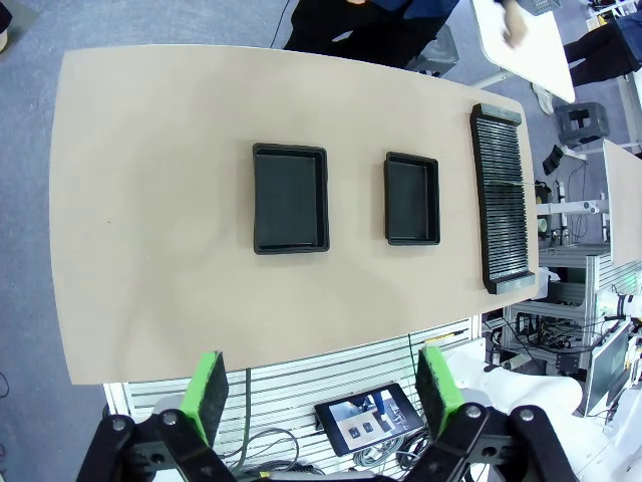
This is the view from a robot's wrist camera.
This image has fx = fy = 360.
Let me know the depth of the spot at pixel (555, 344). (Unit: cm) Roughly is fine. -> 214 cm
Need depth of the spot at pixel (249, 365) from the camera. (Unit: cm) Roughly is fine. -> 63 cm
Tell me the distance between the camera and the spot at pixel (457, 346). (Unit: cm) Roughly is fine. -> 100 cm
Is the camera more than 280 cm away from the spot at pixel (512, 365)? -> no
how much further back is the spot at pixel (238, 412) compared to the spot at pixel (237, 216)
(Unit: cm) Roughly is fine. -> 14 cm
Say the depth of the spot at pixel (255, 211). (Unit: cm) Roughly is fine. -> 60 cm
